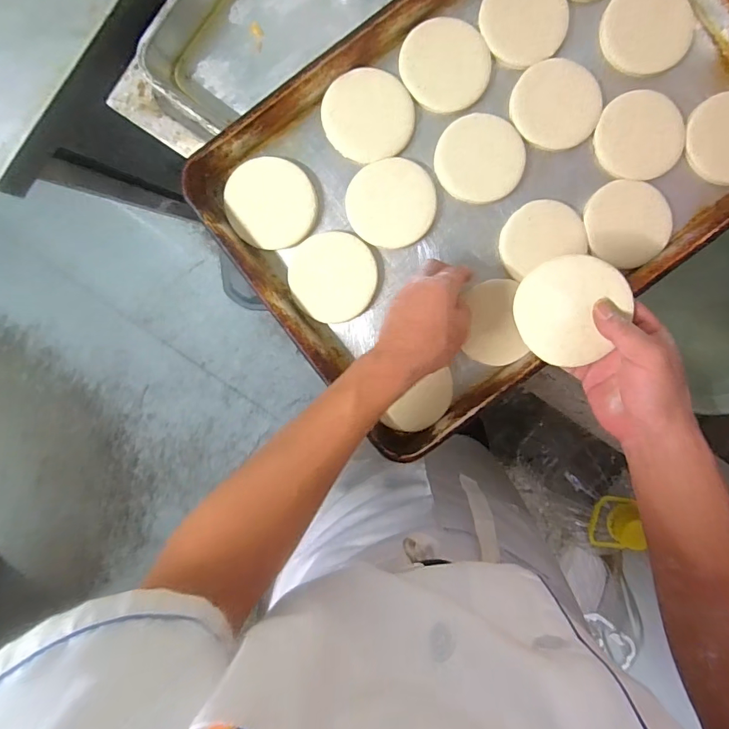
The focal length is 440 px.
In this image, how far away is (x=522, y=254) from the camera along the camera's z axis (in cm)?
48.0

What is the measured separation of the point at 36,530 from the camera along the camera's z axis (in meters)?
1.542

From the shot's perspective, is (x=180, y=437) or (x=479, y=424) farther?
(x=180, y=437)

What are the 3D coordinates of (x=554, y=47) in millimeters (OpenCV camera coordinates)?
(220, -366, 442)

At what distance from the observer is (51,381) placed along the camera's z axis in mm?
1507

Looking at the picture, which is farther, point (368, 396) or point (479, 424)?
point (479, 424)

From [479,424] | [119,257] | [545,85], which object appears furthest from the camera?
[119,257]

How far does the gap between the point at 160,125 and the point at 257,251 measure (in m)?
0.211

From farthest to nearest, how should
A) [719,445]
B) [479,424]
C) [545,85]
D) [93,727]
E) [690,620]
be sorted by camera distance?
[479,424], [719,445], [545,85], [690,620], [93,727]

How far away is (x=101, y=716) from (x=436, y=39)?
596 mm

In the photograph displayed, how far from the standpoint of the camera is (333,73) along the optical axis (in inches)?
18.24

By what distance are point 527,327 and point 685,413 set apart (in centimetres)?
14.4

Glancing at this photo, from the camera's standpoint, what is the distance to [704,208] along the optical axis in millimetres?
467

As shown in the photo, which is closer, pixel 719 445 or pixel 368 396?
pixel 368 396

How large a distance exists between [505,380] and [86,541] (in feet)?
4.988

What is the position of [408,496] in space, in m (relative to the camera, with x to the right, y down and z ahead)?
(0.068, 0.174, 0.627)

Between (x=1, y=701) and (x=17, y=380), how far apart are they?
152.0 centimetres

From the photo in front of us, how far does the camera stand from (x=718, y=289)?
68.2cm

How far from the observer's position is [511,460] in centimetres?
135.3

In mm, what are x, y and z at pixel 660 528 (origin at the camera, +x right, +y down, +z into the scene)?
(247, 133, 352)

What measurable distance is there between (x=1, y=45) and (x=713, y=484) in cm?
88.6

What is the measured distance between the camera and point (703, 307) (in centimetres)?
70.3

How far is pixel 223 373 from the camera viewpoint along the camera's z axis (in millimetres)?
1421
